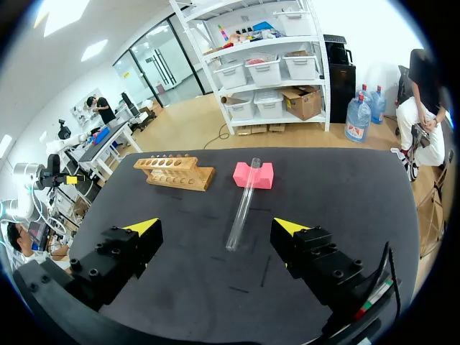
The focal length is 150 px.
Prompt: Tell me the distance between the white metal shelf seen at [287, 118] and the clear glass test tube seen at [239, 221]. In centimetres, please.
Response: Approximately 144.1 cm.

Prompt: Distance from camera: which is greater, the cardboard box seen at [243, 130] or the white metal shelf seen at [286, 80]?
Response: The cardboard box.

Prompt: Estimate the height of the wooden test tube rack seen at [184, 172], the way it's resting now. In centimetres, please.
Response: Approximately 8.4 cm.

